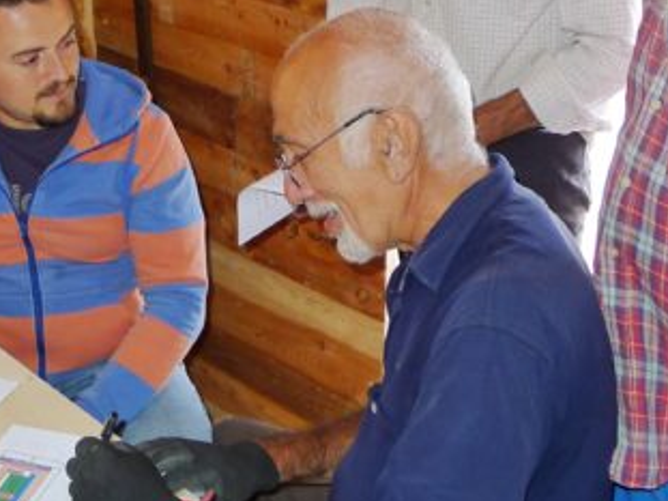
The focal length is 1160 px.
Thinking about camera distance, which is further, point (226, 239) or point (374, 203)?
point (226, 239)

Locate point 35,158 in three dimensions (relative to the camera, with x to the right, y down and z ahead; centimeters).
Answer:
(-53, -16, 202)

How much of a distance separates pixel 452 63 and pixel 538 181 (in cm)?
73

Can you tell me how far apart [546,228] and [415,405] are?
257 mm

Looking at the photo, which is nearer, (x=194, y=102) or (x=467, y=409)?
(x=467, y=409)

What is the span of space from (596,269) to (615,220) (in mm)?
78

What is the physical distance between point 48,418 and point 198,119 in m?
1.67

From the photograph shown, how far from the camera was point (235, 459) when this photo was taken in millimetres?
1623

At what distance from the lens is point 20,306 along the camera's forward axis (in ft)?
6.90

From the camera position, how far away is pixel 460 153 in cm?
137

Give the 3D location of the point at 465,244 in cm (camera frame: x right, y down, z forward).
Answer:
(15, -1, 133)

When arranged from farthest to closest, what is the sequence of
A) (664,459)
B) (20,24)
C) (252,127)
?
1. (252,127)
2. (20,24)
3. (664,459)

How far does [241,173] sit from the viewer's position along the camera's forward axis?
10.3ft

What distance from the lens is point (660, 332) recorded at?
4.78 feet

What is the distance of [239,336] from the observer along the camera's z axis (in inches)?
131

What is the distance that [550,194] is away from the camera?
207 cm

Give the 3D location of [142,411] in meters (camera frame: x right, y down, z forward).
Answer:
(-0.34, 0.28, 2.07)

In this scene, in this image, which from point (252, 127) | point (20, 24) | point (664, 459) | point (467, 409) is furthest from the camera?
point (252, 127)

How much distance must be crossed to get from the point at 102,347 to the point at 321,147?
95 cm

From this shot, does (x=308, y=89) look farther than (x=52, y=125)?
No

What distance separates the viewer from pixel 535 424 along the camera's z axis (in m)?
1.21

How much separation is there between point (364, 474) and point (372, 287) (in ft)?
4.57

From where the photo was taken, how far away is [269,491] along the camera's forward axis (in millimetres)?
1710
